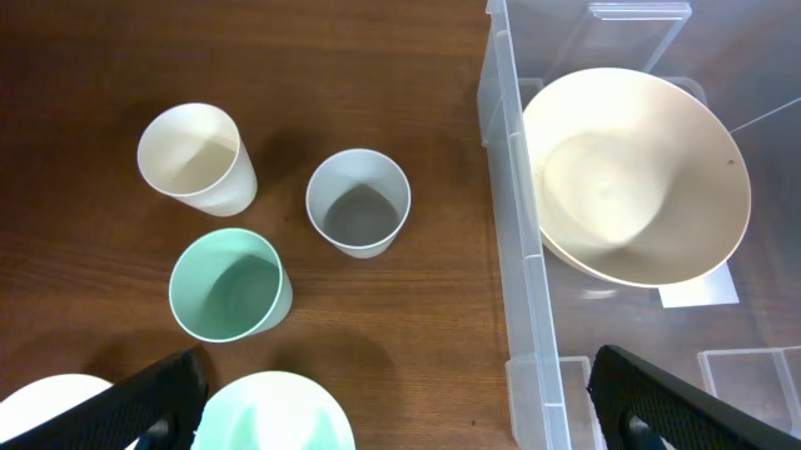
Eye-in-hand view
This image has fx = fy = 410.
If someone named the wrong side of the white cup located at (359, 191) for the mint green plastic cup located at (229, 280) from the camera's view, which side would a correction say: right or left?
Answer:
Left
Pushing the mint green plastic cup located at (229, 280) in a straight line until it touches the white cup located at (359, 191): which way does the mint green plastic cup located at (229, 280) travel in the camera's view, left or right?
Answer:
Right
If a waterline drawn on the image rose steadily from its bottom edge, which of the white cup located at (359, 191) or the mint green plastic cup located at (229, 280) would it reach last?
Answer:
The white cup
